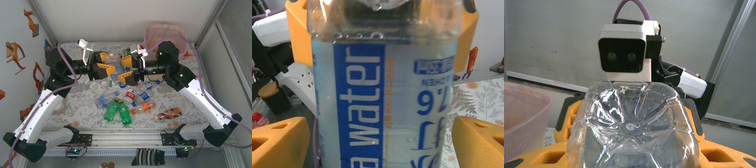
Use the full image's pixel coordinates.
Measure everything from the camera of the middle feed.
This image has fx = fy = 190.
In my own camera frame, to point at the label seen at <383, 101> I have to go up.
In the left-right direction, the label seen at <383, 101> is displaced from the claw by 0.1 cm to the right.
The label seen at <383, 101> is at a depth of 6.3 cm.
